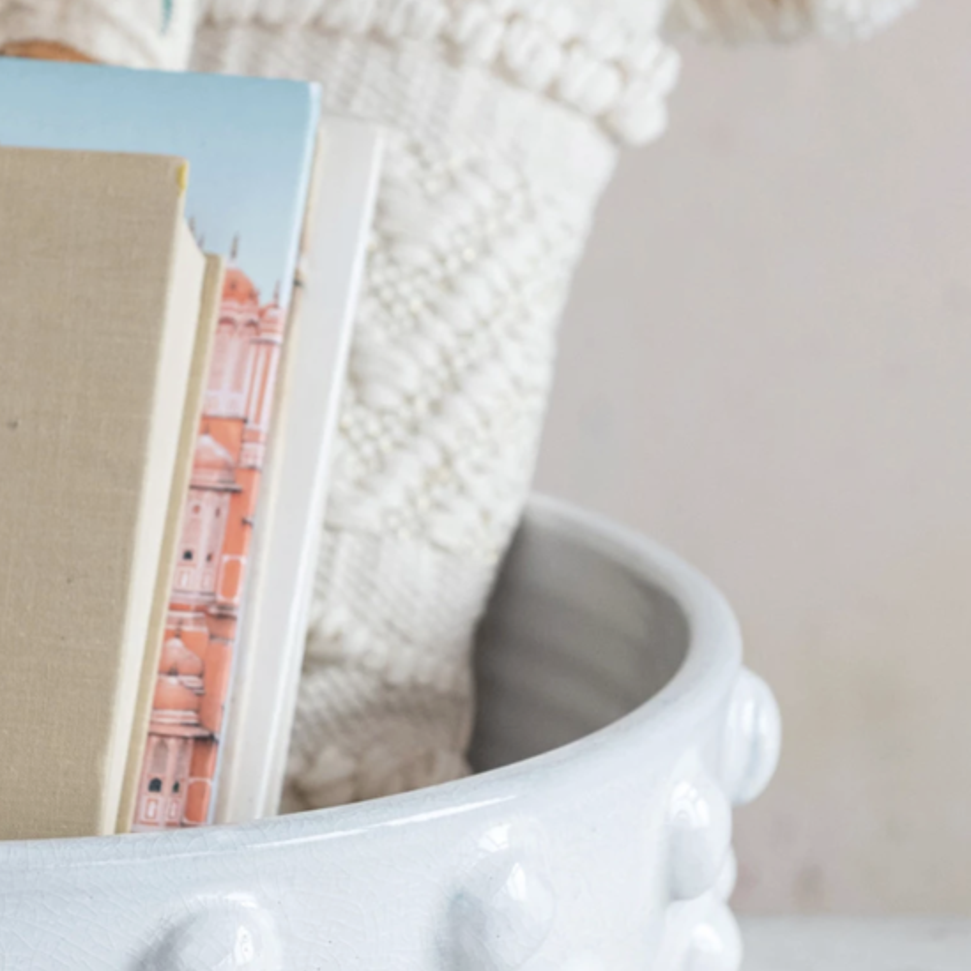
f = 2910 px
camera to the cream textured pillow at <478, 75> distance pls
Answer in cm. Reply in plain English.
The camera is separated from the cream textured pillow at <478, 75> by 70.6 cm.
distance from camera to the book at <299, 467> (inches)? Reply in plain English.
The distance from the camera to the book at <299, 467> is 25.1 in.
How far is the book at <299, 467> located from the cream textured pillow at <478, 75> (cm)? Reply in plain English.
The vector from the book at <299, 467> to the cream textured pillow at <478, 75> has a length of 12.5 cm.
